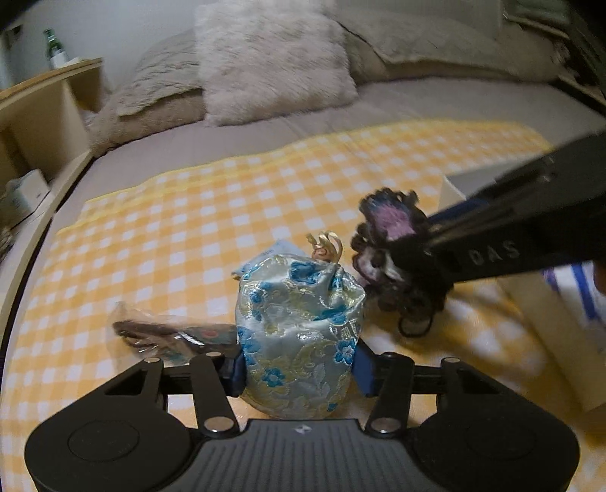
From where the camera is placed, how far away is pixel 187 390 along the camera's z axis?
91 millimetres

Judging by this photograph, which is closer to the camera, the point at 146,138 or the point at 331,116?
the point at 331,116

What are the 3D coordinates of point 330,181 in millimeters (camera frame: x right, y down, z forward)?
(37, -124, 355)

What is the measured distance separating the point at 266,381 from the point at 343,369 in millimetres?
35

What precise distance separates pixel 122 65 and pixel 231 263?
3.416 ft

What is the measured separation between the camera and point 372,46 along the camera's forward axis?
62.4 cm

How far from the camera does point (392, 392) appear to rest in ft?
0.25

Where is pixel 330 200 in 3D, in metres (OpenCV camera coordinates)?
(0.033, -0.091, 0.331)

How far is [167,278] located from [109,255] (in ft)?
0.38

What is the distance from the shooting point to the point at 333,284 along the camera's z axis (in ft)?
0.42

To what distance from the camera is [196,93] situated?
56.8 cm

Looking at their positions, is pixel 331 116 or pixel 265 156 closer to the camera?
pixel 265 156

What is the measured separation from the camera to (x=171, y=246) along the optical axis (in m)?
0.30

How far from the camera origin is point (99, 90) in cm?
66.0

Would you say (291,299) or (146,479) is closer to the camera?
(146,479)

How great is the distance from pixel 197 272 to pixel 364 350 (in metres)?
0.21

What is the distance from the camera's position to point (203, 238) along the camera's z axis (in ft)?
1.01

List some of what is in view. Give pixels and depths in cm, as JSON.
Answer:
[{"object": "brocade pouch", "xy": [299, 329], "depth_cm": 11.4}]
